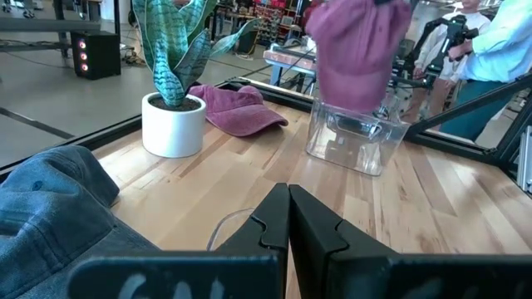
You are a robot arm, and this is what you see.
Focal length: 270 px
In a selfie-style mirrored version of this photo, is the blue hat on the left side?
Answer:
no
If the blue hat were knocked straight sideways toward the closer of the photo's left and right edges, which edge would it head for, right or left?
Answer:
left
